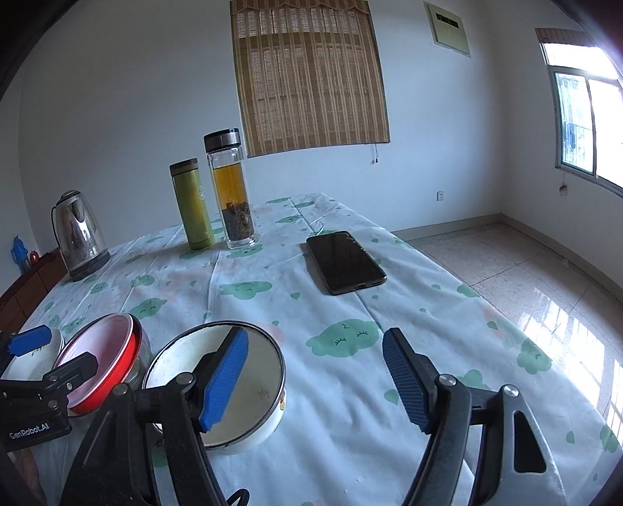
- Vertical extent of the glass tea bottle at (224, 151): 20.3 cm
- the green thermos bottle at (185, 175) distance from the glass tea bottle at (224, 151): 10.7 cm
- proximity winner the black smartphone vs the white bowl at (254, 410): the white bowl
